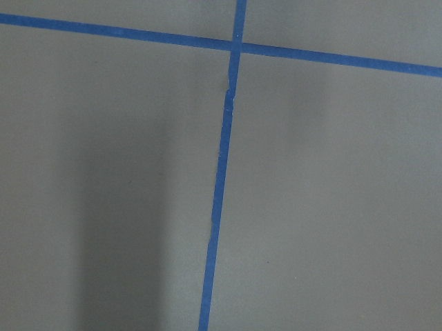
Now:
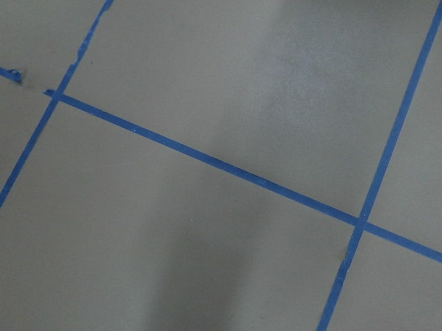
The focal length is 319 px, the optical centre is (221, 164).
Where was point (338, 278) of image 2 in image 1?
[226, 110]
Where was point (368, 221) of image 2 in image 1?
[243, 41]
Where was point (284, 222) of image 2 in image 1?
[156, 69]
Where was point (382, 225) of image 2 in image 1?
[259, 40]
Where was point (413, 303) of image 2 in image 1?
[305, 111]
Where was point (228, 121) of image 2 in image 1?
out of view
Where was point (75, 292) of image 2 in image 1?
out of view
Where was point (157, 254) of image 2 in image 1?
[30, 144]
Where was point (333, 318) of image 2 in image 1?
[231, 150]
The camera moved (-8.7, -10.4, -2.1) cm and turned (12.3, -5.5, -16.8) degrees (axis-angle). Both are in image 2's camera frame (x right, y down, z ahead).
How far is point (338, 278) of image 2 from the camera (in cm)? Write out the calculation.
In image 1: (226, 110)
Lens distortion: small
Corrected for the turn = (226, 110) rotated by (-12.3, 5.5, 16.8) degrees = (262, 186)
Disparity in y = 186 - 278 = -92 px
Pixels from centre = 186 - 164 = 22 px
Depth = (focal length * move down - pixels from centre * move ahead) / disparity = (319 * (-10.4) - 22 * (-2.1)) / (-92) = (-3317.6 - (-46.2)) / (-92) = -3271.4 / (-92) = 35.6 cm
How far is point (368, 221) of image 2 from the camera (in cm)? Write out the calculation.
In image 1: (243, 41)
Lens distortion: small
Corrected for the turn = (243, 41) rotated by (-12.3, 5.5, 16.8) degrees = (295, 128)
Disparity in y = 128 - 221 = -93 px
Pixels from centre = 128 - 164 = -36 px
Depth = (focal length * move down - pixels from centre * move ahead) / disparity = (319 * (-10.4) - (-36) * (-2.1)) / (-93) = (-3317.6 - 75.6) / (-93) = -3393.2 / (-93) = 36.5 cm
